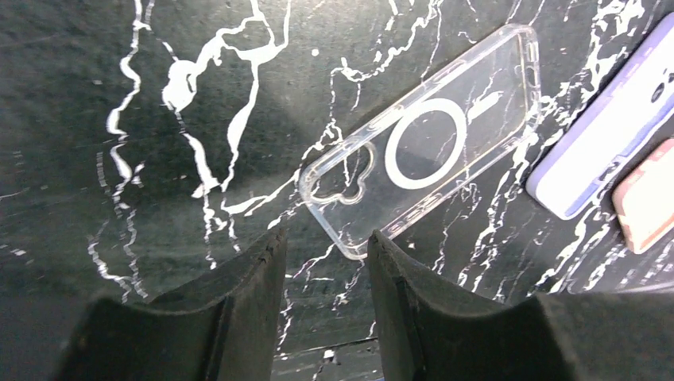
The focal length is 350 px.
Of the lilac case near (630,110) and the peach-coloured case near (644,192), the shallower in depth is the lilac case.
